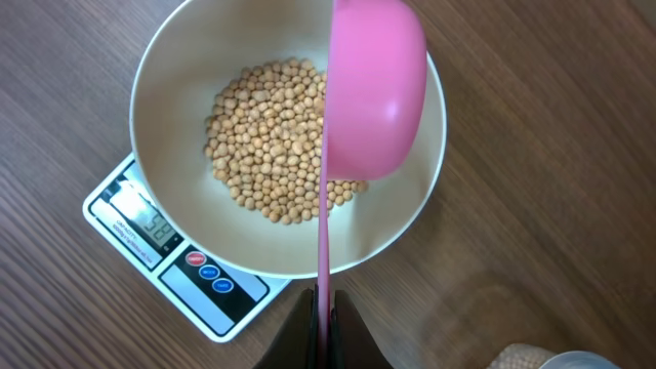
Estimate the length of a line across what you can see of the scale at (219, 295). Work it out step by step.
Actual size ≈ 15.2 cm
Opposite edges: (107, 177), (256, 315)
Size in the image = √((256 - 107)² + (315 - 177)²) = 203 px
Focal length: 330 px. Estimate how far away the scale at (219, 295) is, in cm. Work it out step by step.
Distance = focal length · actual size / size in the image = 330 · 15.2 / 203 = 24.7 cm
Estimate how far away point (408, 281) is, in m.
0.285
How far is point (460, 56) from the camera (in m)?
0.299
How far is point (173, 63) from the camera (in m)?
0.186
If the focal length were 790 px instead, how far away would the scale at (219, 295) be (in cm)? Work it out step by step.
Distance = focal length · actual size / size in the image = 790 · 15.2 / 203 = 59.2 cm
